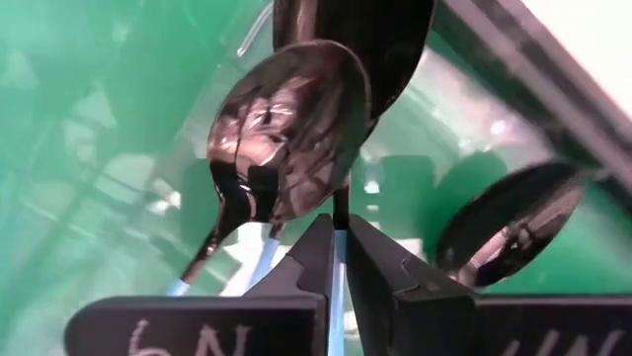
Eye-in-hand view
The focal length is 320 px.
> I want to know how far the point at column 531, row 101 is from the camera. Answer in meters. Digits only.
0.129
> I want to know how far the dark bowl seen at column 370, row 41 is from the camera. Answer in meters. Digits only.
0.098
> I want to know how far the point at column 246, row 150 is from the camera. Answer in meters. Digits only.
0.087
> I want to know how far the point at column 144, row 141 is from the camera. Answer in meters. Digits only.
0.130
